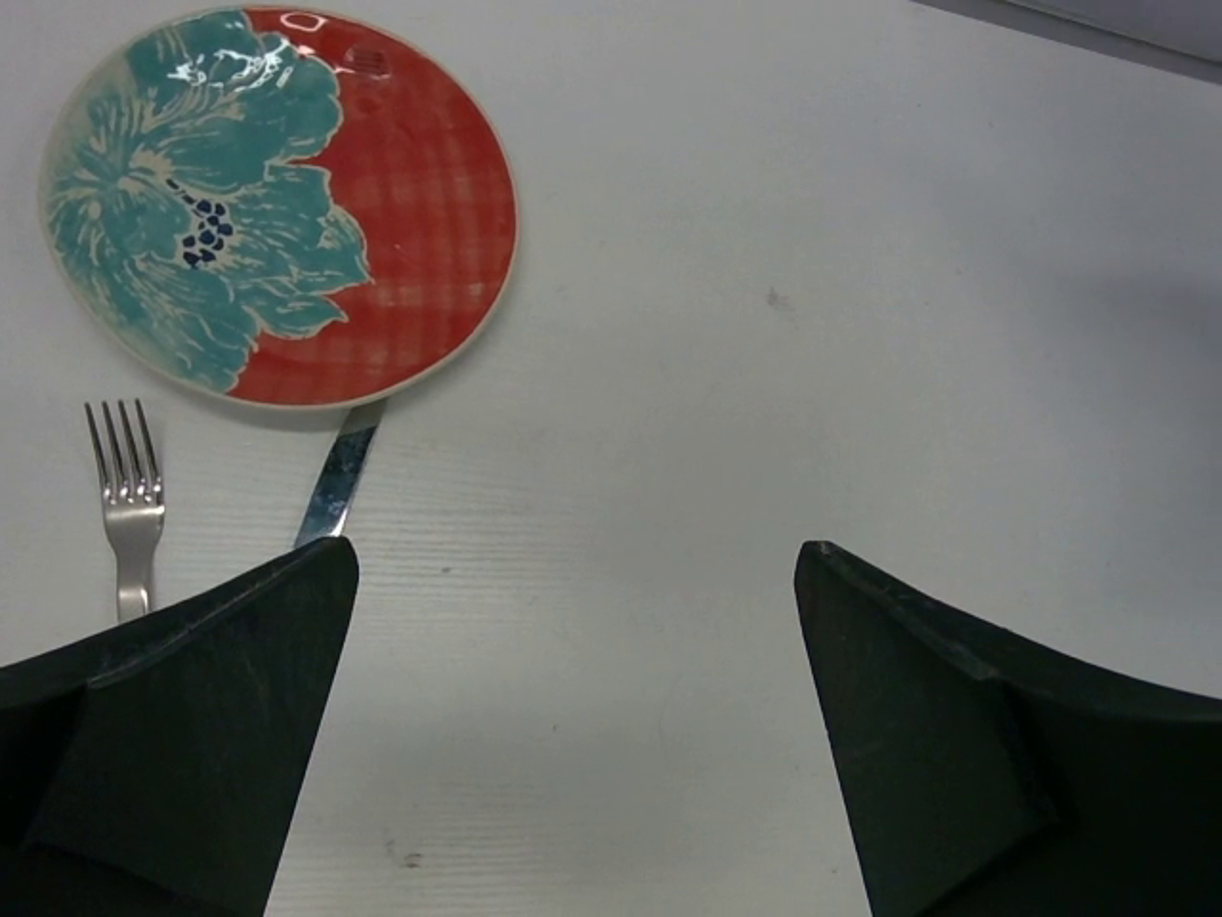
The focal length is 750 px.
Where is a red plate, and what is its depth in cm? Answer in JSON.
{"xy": [287, 191], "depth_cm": 37.3}
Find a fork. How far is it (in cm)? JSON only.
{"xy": [126, 488], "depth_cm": 33.3}
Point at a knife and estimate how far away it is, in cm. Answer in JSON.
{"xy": [340, 488], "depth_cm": 35.7}
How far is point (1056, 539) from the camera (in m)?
0.460
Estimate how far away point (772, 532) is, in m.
0.411
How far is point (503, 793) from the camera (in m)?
0.346
